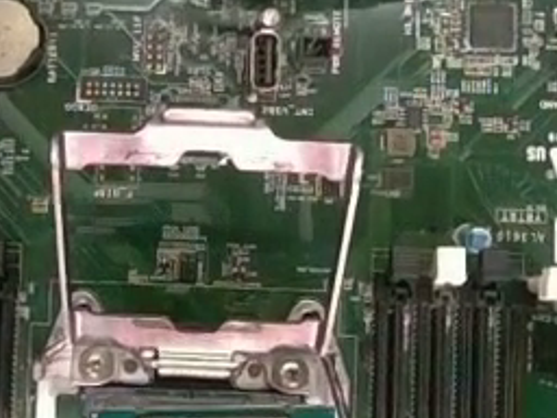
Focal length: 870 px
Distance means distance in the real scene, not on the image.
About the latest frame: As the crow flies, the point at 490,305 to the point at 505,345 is 0.4in.
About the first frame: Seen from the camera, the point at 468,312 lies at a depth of 8.4in.
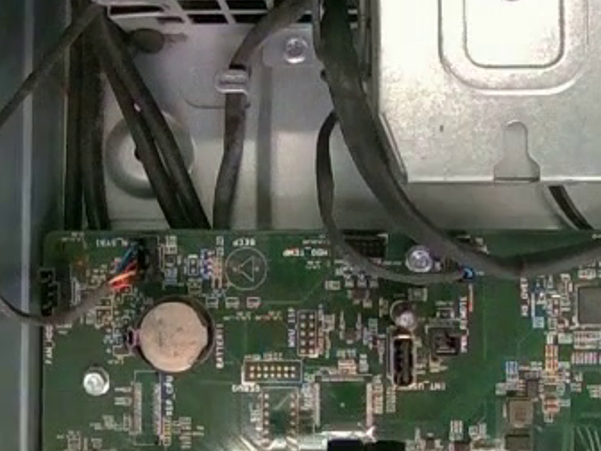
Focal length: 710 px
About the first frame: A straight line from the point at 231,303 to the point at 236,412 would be 2.0in long.
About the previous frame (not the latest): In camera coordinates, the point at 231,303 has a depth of 8.4in.
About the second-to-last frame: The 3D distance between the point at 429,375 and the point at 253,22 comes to 3.8in.
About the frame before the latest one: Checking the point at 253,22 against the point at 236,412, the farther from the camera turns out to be the point at 253,22.
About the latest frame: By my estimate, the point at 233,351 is 8.2in from the camera.
